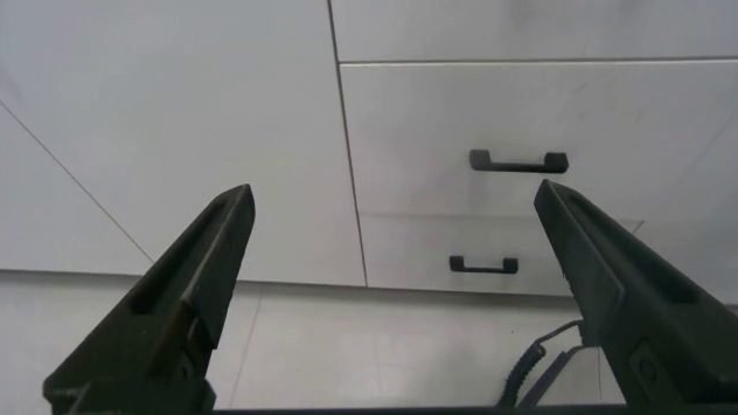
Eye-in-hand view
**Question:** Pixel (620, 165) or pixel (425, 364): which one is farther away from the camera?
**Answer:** pixel (425, 364)

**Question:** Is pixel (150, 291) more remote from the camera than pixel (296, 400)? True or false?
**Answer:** false

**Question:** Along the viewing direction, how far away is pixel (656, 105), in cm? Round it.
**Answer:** 35 cm

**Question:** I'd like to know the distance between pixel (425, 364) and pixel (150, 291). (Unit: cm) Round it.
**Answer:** 66 cm

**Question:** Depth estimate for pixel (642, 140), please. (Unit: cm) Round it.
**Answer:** 38 cm

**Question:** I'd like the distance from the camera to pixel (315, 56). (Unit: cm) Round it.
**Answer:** 34 cm

